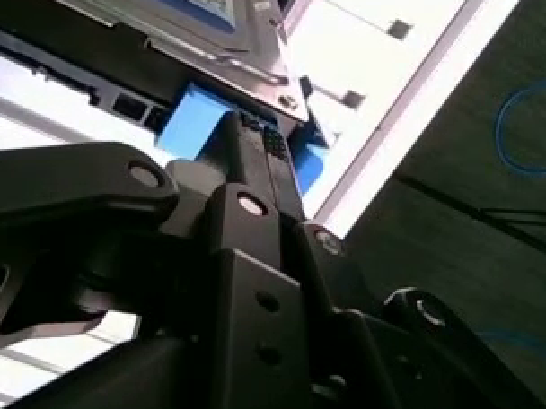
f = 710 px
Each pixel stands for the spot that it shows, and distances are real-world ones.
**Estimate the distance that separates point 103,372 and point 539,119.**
~135.4 centimeters

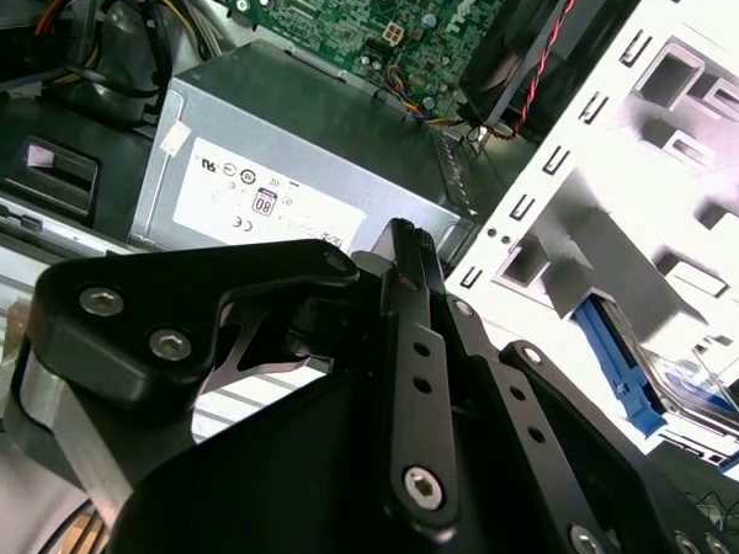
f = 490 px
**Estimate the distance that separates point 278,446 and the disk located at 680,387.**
~32.2 centimeters

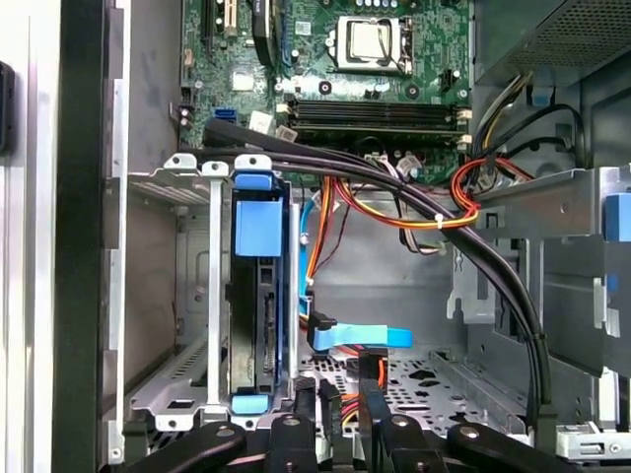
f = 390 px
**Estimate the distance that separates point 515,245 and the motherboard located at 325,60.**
~21.3 centimeters

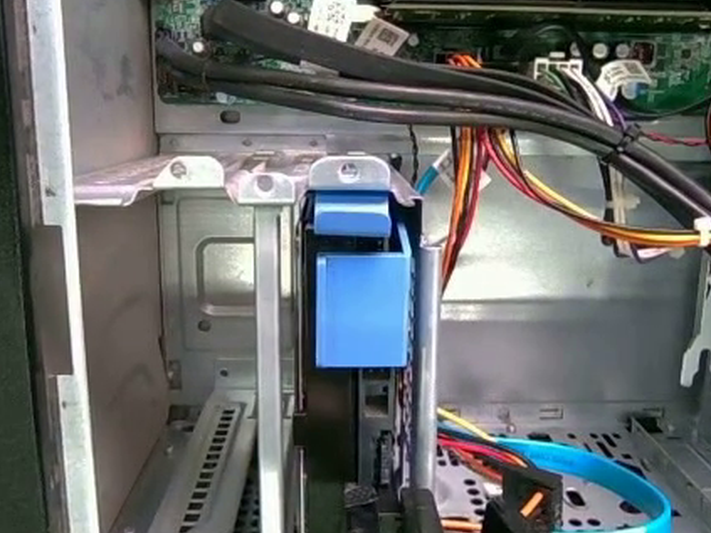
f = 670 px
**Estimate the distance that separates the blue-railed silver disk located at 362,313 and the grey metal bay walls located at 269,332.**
~2.2 centimeters

